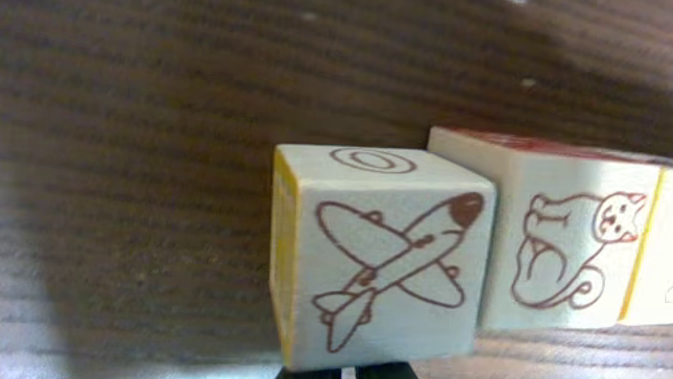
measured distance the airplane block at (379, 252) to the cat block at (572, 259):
3 cm
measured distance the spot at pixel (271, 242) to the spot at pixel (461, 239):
4 cm
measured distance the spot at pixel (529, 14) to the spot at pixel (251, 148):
7 cm
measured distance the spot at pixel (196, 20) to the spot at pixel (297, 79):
2 cm
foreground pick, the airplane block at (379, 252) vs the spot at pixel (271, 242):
the airplane block at (379, 252)
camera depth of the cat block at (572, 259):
7 cm
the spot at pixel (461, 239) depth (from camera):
6 cm
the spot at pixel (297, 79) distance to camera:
8 cm
